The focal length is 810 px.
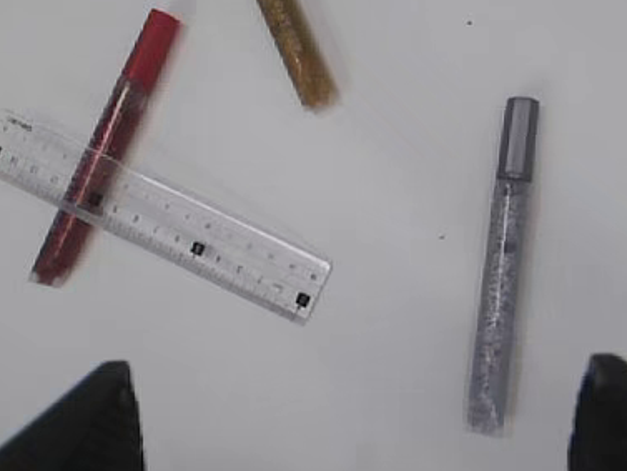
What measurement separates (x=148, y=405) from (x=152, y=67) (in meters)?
0.145

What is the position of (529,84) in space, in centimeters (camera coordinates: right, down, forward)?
(8.6, -6.0, 31.8)

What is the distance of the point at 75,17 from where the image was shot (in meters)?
0.377

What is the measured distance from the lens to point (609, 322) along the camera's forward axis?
30.5cm

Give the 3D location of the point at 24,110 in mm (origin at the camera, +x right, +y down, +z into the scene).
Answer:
(-132, -57, 383)

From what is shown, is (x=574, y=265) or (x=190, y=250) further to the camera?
(x=190, y=250)

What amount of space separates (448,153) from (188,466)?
170 mm

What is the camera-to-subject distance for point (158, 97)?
36.4cm

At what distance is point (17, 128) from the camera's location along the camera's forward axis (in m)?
0.362

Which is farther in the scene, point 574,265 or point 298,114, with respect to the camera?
point 298,114

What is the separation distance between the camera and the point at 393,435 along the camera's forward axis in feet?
1.072

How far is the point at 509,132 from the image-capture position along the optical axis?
0.308 meters

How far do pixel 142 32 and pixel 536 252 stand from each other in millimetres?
191

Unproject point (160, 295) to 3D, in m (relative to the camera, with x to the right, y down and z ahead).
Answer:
(-0.066, 0.026, 0.358)

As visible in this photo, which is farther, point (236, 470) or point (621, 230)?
point (236, 470)

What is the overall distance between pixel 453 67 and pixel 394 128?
1.35 inches

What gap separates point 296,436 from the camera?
33.8 cm

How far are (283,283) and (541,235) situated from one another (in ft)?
0.350

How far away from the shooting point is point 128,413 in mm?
114

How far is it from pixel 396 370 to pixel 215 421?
0.081m

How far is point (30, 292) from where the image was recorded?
376 mm
